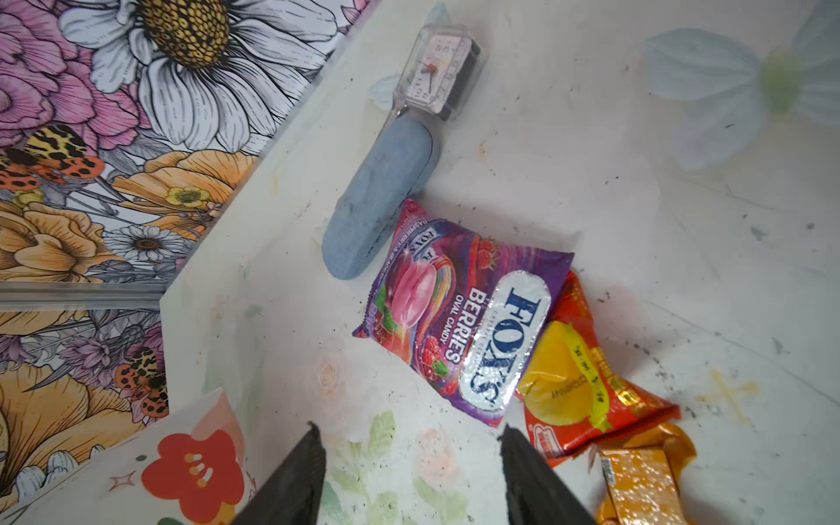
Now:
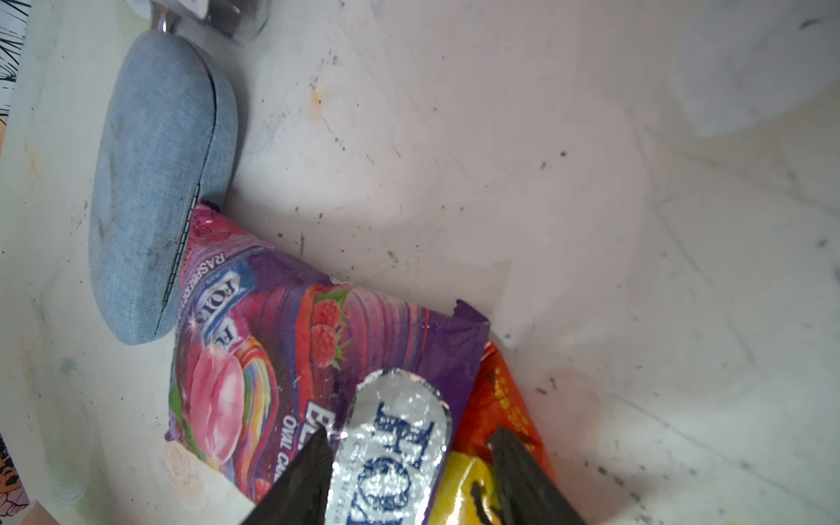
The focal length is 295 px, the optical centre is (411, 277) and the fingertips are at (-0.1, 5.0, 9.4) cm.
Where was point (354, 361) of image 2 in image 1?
[501, 266]
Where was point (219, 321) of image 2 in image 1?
[424, 249]
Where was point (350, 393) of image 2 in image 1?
[496, 282]
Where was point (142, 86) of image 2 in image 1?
[401, 140]
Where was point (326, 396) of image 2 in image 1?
[482, 284]
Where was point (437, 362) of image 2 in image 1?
[545, 269]
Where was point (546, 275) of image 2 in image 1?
[605, 236]
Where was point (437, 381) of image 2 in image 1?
[544, 278]
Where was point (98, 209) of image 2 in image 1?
[351, 198]
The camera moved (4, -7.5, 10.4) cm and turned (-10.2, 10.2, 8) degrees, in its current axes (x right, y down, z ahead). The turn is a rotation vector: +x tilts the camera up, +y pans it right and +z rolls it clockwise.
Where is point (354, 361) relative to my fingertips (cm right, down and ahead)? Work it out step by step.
Match in image 1: (501, 266)
Lens distortion: small
Corrected for the turn = (501, 266) rotated by (10.2, -10.2, -8) degrees = (442, 205)
Disparity in y = 205 - 361 = -156 px
Pixels from centre = 205 - 277 = -72 px
Depth = (focal length * move down - pixels from centre * move ahead) / disparity = (295 * (-7.5) - (-72) * 10.4) / (-156) = (-2212.5 - (-748.8)) / (-156) = -1463.7 / (-156) = 9.4 cm
Right of the camera ≈ -1.8 cm
Down from the camera ≈ 2.5 cm
From the fingertips = (right, down, depth) - fingertips = (-1.8, 2.5, 9.4) - (-0.1, 5.0, 9.4) = (-1.7, -2.5, 0.0) cm
Would the fingertips close on that exact spot? no
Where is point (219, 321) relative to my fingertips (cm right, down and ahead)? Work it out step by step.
Match in image 1: (424, 249)
Lens distortion: small
Corrected for the turn = (424, 249) rotated by (10.2, -10.2, -8) degrees = (363, 196)
Disparity in x = 363 - 219 = 144 px
Pixels from centre = 363 - 411 = -48 px
Depth = (focal length * move right - pixels from centre * move ahead) / disparity = (295 * 4 - (-48) * 10.4) / 144 = (1180 - (-499.2)) / 144 = 1679.2 / 144 = 11.7 cm
Right of the camera = (x - centre x) * depth / focal length = (219 - 411) * 11.7 / 295 = -7.6 cm
Down from the camera = (y - centre y) * depth / focal length = (321 - 277) * 11.7 / 295 = 1.7 cm
From the fingertips = (right, down, depth) - fingertips = (-7.6, 1.7, 11.7) - (-0.1, 5.0, 9.4) = (-7.5, -3.3, 2.3) cm
Would the fingertips close on that exact spot? no
